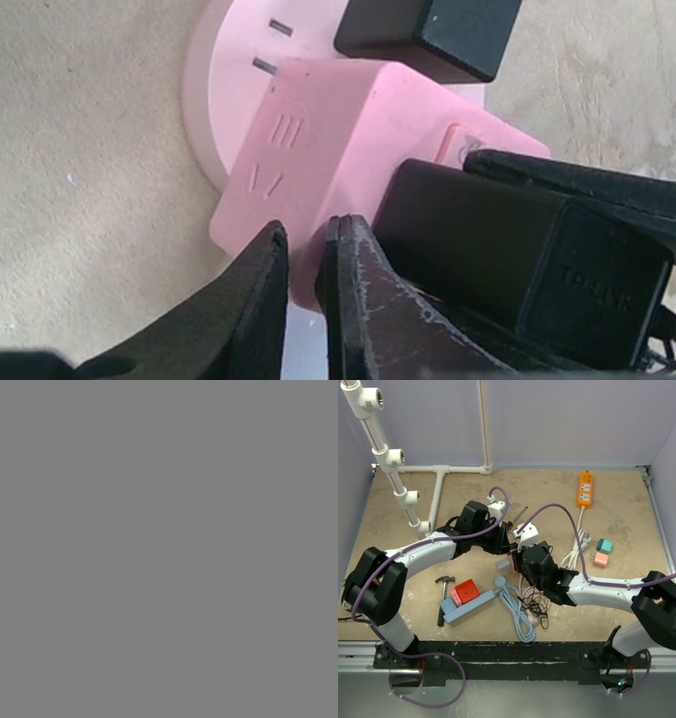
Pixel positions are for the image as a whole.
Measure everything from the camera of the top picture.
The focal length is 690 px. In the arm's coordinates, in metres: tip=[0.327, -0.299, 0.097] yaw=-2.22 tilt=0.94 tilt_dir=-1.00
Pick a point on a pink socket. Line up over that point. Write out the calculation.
Pink socket: at (303, 141)
Where the gripper would land: (212, 190)
Error right in the picture: about 0.004 m
Error up in the picture: about 0.018 m
Picture right, in the arm's axes = (cos(yaw), sin(yaw)) = (cos(-2.22), sin(-2.22)) = (-0.605, -0.797)
Picture up, in the arm's axes = (-sin(yaw), cos(yaw)) = (0.797, -0.605)
Move = error right * picture right + error up * picture up = 0.004 * (-0.605, -0.797) + 0.018 * (0.797, -0.605) = (0.012, -0.014) m
Goal = tip + move = (0.327, -0.299) + (0.012, -0.014) = (0.339, -0.313) m
Length of the move = sqrt(0.012^2 + (-0.014)^2) = 0.018 m
Lined up already (within 0.02 m)? 0.018 < 0.02, so yes
